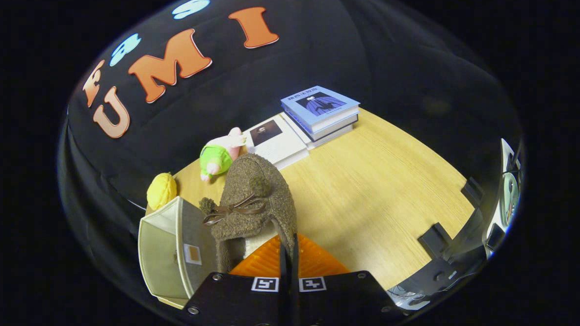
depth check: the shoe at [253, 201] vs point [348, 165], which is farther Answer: Point [348, 165].
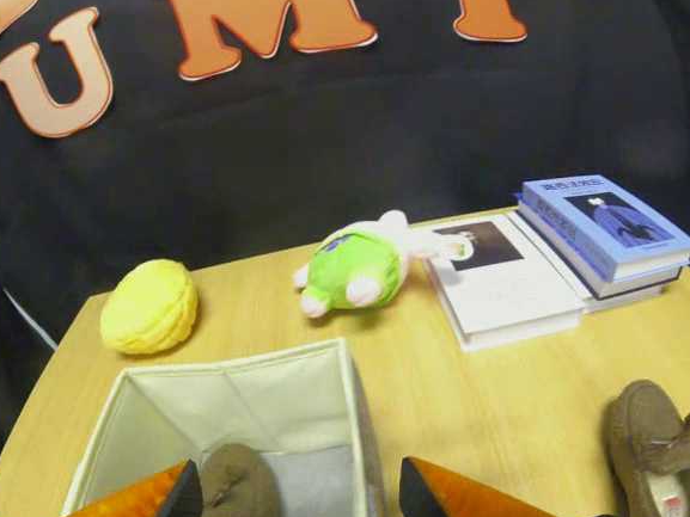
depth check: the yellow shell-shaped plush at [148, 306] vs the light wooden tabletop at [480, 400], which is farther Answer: The yellow shell-shaped plush.
